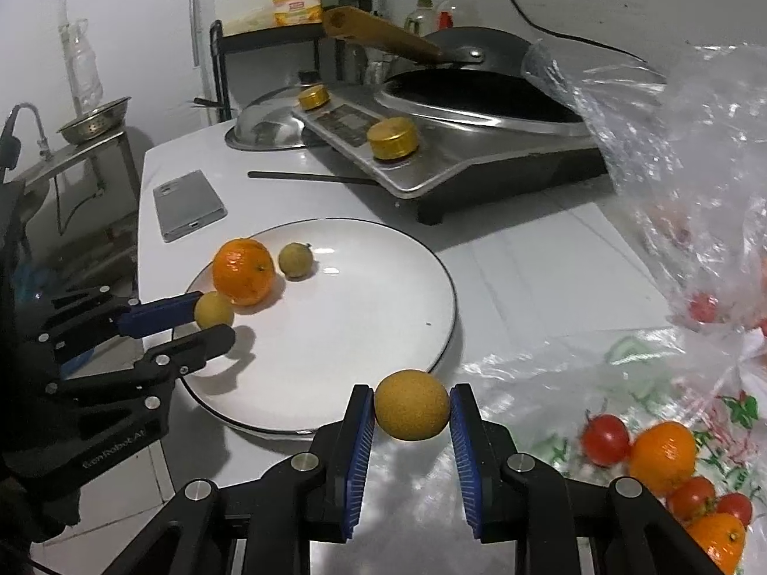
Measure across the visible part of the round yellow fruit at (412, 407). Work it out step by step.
Physical size ≈ 2.4 cm
Edge pixels: (412, 369), (412, 441)
Size in pixels = 441 - 369 = 72 px
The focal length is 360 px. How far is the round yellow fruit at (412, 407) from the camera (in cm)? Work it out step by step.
Distance = focal length · physical size / size in pixels = 360 · 2.4 / 72 = 12.0 cm
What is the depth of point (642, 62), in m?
0.349
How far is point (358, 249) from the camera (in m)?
0.266
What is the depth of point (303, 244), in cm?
26.7
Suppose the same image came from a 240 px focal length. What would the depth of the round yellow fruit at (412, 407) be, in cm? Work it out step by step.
Distance = focal length · physical size / size in pixels = 240 · 2.4 / 72 = 8.0 cm
